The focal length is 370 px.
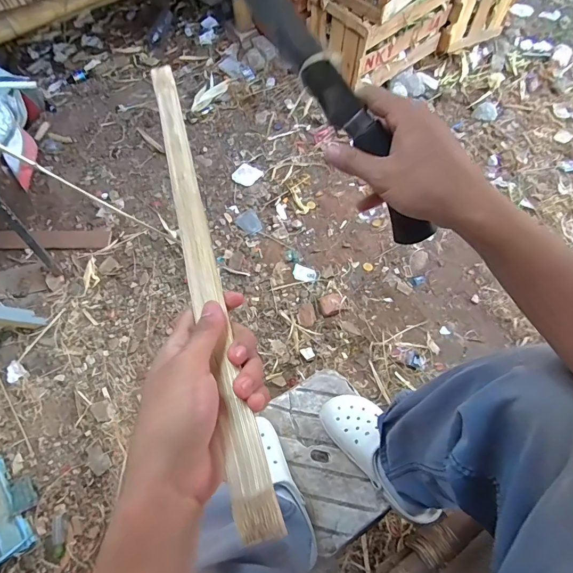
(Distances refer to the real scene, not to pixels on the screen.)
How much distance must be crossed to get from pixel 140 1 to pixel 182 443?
111.88 inches

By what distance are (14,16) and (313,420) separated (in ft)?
6.275

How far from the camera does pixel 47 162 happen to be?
1665 mm

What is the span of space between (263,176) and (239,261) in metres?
0.452

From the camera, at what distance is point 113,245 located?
4.815ft

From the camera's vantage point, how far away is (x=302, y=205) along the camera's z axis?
1557mm

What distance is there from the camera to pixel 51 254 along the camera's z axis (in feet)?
4.692

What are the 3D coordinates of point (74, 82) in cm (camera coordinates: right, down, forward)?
(-110.5, -105.9, 194.3)

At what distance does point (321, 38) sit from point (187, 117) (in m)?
0.710

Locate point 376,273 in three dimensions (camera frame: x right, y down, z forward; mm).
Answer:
(333, -46, 1410)

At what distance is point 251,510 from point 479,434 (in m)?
0.236

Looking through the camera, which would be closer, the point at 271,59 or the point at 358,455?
the point at 358,455

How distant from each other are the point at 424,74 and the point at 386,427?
188.8 centimetres

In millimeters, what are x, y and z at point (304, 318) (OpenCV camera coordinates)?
(63, 116, 1315)

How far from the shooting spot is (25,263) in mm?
1431

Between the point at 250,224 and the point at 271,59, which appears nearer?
the point at 250,224

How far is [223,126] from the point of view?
5.947ft

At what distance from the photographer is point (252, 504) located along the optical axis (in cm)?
18.7

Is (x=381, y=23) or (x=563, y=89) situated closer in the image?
(x=381, y=23)

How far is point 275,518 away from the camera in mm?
183

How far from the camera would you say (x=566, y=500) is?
271mm

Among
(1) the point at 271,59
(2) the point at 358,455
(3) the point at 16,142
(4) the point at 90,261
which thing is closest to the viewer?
(2) the point at 358,455

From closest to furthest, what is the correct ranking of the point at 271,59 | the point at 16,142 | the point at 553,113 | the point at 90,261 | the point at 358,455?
1. the point at 358,455
2. the point at 16,142
3. the point at 90,261
4. the point at 553,113
5. the point at 271,59
